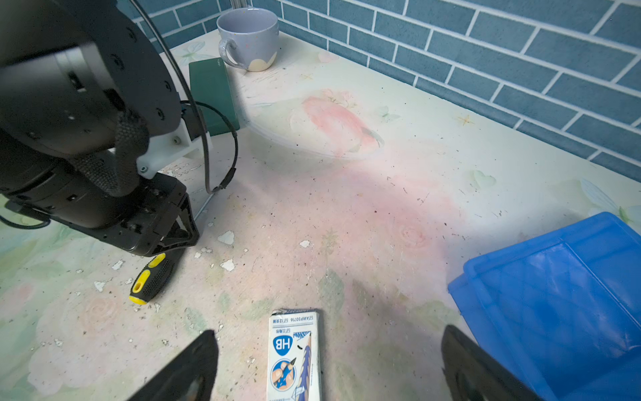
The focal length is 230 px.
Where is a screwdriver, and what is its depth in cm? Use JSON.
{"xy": [154, 276], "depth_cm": 24.3}
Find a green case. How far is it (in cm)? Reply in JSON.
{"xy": [208, 73], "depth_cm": 44.6}
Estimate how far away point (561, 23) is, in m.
0.325
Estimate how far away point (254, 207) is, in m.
0.314
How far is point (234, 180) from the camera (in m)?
0.338
